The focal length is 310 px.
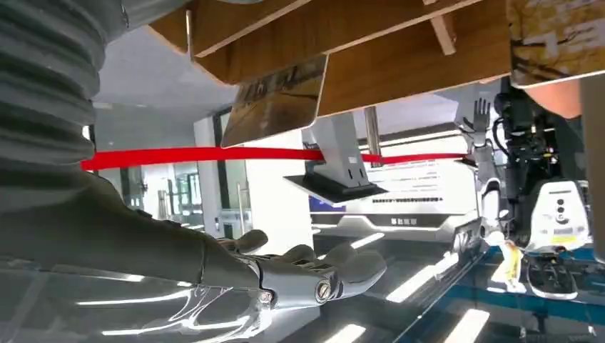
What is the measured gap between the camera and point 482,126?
65.38 inches

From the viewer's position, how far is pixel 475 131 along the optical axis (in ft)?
5.462

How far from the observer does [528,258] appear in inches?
64.28

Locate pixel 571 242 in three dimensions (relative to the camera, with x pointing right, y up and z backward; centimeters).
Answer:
(131.4, -33.7, -149.7)

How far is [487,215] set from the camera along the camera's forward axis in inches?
63.87

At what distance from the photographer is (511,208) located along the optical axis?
164.2 centimetres

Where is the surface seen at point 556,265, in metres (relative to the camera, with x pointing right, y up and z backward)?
(1.322, -0.477, -1.591)

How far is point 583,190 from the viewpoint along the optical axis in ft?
4.838

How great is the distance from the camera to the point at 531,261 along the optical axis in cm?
162.7

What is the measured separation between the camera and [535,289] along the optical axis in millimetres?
1573

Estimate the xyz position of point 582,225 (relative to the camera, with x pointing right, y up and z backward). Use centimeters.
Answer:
(135.0, -24.9, -147.6)

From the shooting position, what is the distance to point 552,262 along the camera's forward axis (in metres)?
1.594
